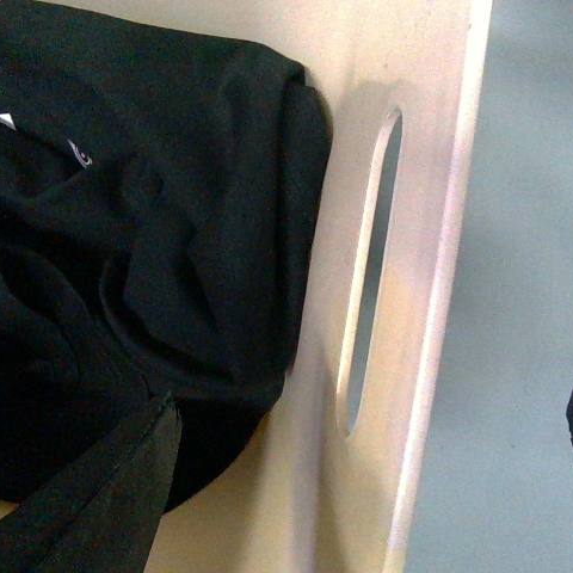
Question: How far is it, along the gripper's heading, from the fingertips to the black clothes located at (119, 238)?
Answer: Still 14.7 centimeters.

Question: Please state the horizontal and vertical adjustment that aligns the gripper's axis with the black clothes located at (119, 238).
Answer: It's 11.1 centimeters to the left and 2.7 centimeters down in the gripper's frame.

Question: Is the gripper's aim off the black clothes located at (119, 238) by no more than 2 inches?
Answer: no

